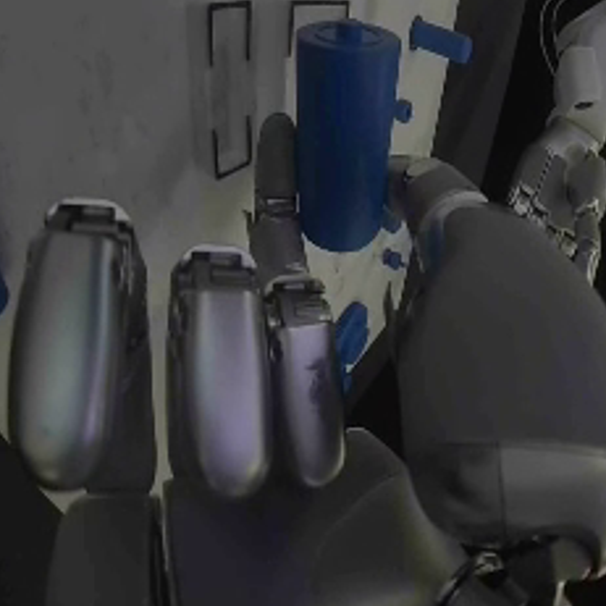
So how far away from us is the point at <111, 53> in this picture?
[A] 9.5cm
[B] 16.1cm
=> A
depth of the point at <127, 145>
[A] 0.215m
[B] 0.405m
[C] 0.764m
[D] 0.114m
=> D
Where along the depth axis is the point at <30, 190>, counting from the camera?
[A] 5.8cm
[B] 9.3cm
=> B
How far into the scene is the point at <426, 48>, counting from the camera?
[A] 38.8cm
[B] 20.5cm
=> B
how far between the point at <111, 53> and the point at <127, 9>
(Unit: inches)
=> 0.5in.
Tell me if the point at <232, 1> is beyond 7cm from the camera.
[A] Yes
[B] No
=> A
